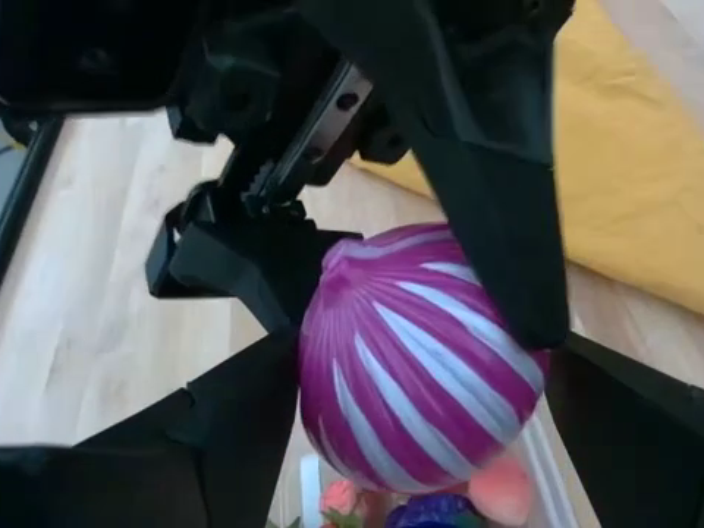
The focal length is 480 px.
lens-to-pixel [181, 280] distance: 0.153 m
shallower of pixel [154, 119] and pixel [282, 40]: Pixel [282, 40]
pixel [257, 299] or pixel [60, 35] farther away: Pixel [257, 299]
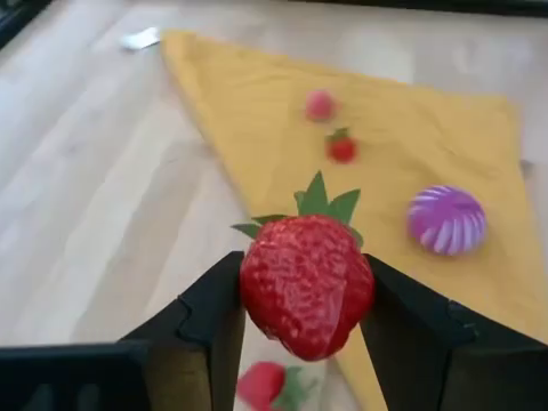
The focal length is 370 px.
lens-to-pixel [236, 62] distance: 0.456 m
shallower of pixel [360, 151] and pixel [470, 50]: Pixel [360, 151]
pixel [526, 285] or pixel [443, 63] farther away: Pixel [443, 63]
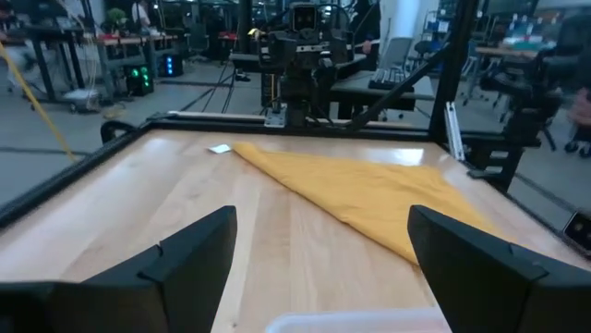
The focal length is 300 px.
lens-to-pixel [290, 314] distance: 0.276 m
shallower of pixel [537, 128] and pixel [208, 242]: Pixel [208, 242]
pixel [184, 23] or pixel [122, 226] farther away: Pixel [184, 23]
